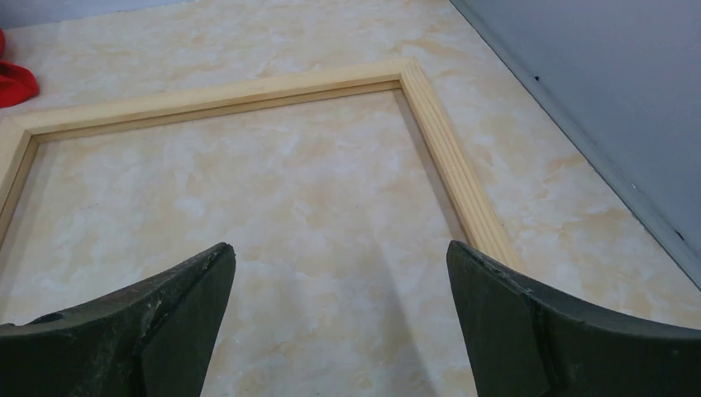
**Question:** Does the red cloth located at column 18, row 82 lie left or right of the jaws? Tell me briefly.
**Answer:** Hmm, left.

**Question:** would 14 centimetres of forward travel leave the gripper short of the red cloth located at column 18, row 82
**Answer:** Yes.

